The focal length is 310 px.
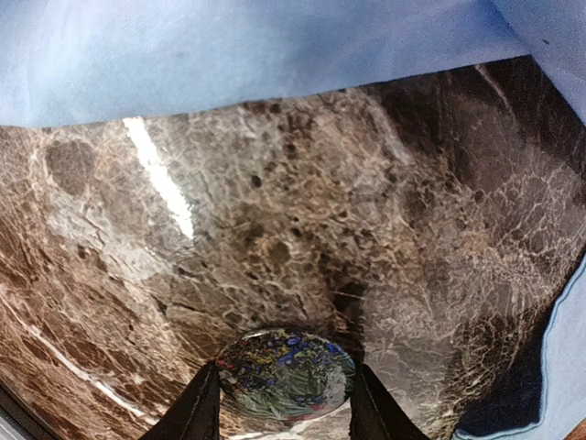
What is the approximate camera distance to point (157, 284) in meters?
0.081

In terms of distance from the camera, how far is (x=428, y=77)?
0.207ft

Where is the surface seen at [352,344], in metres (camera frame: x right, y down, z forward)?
(0.021, 0.038, 0.089)

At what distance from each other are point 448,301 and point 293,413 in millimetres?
60

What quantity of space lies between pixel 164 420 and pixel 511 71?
0.124 meters

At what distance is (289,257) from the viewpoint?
79 millimetres

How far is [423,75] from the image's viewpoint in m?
0.063

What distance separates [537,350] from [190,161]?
0.152 metres

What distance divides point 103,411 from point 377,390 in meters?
0.116

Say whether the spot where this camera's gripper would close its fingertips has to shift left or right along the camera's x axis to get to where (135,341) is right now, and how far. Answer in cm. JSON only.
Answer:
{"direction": "left", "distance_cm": 4.9}

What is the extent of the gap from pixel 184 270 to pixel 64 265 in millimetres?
41

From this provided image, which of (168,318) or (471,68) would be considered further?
(168,318)

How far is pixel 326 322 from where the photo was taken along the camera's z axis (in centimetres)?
8.6

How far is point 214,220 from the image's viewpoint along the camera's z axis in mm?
75

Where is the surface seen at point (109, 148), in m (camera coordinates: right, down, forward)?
(-0.043, -0.018, 0.068)

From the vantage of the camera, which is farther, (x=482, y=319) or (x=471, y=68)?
(x=482, y=319)

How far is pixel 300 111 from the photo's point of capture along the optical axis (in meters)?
0.066

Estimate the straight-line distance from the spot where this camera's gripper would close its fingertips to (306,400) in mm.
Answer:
10

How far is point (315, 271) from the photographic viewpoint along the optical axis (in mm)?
80

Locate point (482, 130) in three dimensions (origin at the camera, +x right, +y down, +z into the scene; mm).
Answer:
(51, -23, 67)

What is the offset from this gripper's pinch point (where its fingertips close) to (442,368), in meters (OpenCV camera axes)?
(0.058, 0.002, 0.002)

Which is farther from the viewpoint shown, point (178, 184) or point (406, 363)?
point (406, 363)

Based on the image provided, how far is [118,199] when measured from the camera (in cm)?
7.3

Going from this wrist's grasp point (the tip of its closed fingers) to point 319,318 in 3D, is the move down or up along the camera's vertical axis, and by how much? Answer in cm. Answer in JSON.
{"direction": "up", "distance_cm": 2.4}

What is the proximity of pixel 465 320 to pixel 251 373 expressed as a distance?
2.79 inches
